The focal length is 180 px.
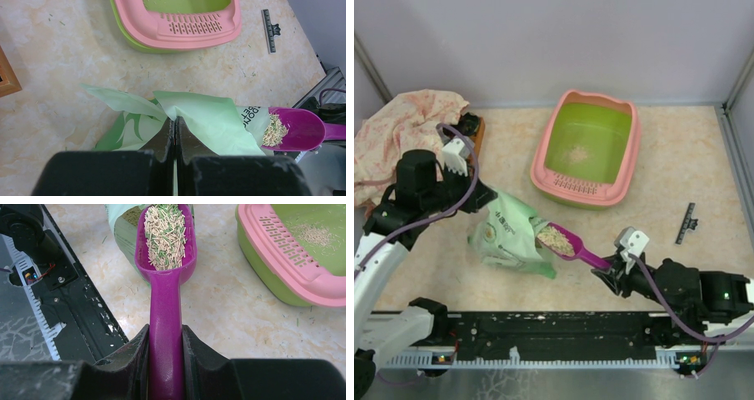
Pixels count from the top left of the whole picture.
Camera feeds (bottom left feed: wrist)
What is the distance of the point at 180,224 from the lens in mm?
201

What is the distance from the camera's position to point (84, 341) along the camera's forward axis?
0.343 m

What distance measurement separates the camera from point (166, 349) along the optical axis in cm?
11.5

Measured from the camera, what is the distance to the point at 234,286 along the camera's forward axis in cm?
38.0

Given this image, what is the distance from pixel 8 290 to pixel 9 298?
0.076 feet

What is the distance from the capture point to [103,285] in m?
0.403

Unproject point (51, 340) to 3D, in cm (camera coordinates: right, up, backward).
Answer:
(-24.1, -7.4, -34.8)

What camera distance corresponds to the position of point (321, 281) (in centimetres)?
25.9

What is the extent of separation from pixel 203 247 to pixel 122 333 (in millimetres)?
274

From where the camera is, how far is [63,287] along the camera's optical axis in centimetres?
40.3

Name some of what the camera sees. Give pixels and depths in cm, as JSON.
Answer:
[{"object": "magenta scoop", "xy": [165, 298], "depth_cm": 14.2}]

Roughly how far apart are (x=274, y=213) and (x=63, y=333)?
1.569 feet

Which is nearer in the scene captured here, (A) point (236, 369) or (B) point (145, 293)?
(A) point (236, 369)

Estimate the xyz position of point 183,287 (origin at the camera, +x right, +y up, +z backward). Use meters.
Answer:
(0.022, 0.033, -0.387)

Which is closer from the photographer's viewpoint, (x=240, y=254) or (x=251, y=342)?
(x=251, y=342)

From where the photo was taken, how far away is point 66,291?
398 millimetres

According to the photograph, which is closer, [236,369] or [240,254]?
[236,369]
